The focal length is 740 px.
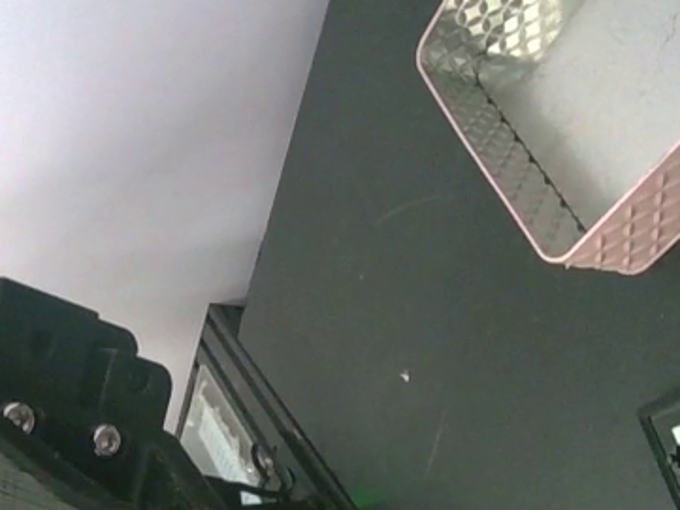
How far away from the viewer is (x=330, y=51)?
628mm

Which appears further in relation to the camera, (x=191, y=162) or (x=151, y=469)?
(x=191, y=162)

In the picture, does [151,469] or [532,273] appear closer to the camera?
[151,469]

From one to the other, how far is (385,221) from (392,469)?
0.173m

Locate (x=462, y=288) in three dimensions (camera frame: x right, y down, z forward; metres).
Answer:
(0.073, 0.021, 0.461)

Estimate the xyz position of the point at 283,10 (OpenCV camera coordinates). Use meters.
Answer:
(-0.054, -0.224, 0.698)

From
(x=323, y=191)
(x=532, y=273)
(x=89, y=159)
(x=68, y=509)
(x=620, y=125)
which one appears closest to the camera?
(x=68, y=509)

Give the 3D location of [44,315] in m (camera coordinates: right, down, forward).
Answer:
(-0.066, 0.013, 0.158)

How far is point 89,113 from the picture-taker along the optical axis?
654 mm

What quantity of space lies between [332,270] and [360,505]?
181 millimetres

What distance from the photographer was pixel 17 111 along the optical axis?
2.046ft

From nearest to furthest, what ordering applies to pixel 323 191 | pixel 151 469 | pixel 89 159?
pixel 151 469 < pixel 323 191 < pixel 89 159

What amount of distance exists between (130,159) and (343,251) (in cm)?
24.4

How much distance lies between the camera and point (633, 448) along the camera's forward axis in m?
0.352

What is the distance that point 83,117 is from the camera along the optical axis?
0.652 m

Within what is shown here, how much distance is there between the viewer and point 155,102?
2.226 feet

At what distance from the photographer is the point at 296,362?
623 mm

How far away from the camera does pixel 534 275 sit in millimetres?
415

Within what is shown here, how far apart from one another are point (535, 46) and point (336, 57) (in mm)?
221

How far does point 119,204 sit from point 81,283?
0.300ft

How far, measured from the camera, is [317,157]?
0.629m

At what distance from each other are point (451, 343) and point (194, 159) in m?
0.361

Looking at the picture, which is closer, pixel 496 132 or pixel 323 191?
pixel 496 132
